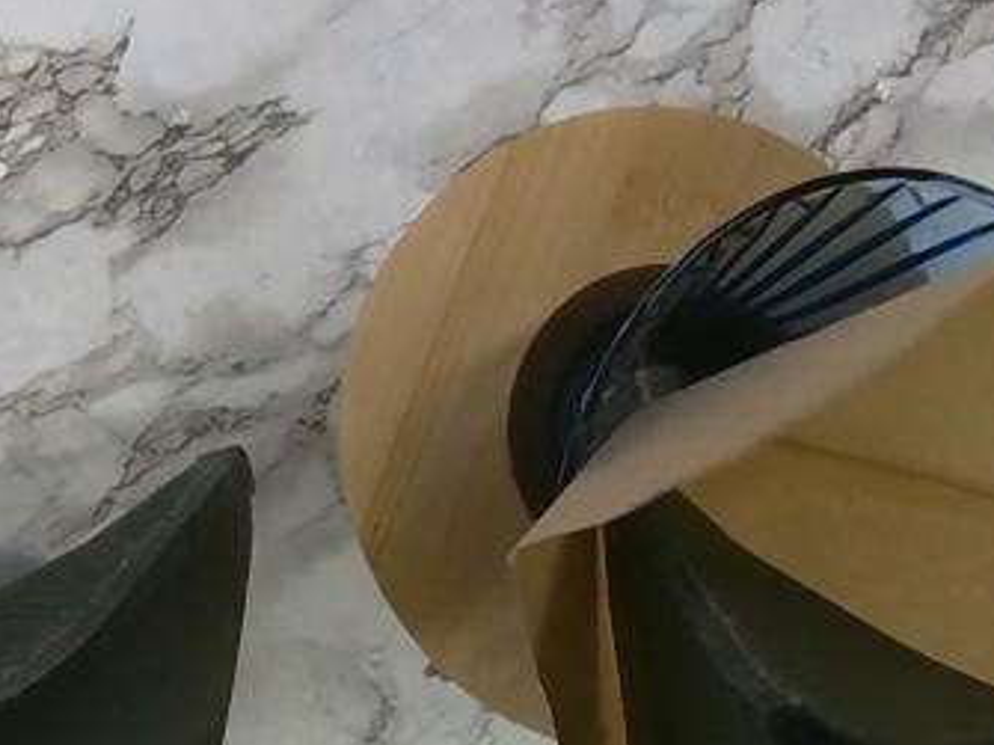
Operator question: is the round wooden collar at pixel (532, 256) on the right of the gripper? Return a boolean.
true
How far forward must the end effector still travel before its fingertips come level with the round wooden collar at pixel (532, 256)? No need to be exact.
0.07 m
